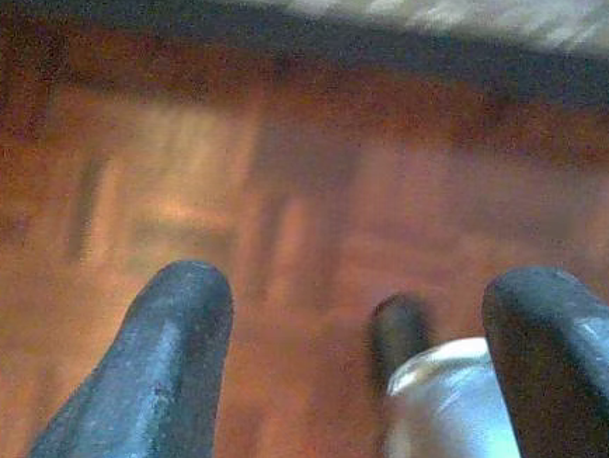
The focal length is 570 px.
Q1. How far from the camera would you say the parquet floor located at (79, 205) is?
A1. 71.7 cm

Q2. Find the real distance, not the image one, between the surface at (392, 187) and the parquet floor located at (79, 205).
A2. 38.6 cm

Q3. What's the z-distance of the surface at (606, 6) from the camera?
A3. 39.1 cm

Q4. distance from camera to the surface at (598, 430)?
A4. 6.4 cm

